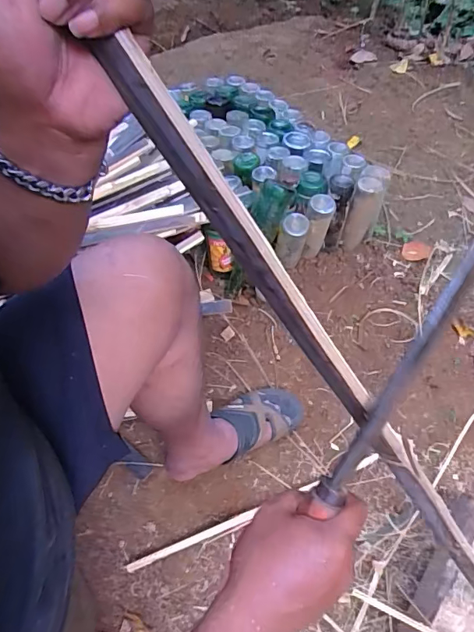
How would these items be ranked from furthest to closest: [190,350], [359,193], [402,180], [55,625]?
[402,180] > [359,193] > [190,350] > [55,625]

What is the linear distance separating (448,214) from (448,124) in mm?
507

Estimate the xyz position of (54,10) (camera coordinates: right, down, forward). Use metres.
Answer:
(-0.081, -0.136, 0.203)

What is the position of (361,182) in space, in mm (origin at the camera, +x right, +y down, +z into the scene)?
(277, -296, 1010)

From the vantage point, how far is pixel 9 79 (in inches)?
8.44

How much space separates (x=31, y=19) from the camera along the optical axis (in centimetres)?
20.1

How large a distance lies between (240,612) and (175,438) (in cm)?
41.0

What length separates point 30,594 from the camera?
11.68 inches

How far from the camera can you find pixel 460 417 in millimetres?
872

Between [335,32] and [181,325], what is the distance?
2096mm

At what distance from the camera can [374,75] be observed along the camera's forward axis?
178.8 centimetres

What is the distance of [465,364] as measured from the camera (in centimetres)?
95.6

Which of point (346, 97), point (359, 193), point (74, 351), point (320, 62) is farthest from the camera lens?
point (320, 62)

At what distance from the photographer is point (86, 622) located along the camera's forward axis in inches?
26.48

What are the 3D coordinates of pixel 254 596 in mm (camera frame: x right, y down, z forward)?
(12, 200, 323)

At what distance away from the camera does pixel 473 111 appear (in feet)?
5.30

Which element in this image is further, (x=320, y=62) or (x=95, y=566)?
(x=320, y=62)

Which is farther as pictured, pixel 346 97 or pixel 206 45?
pixel 206 45

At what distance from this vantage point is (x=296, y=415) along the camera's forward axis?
0.88m

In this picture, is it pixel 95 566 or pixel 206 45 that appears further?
pixel 206 45

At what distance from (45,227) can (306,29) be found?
2.19 meters

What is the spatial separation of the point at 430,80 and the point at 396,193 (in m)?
0.75

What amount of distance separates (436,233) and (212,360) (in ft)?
2.32
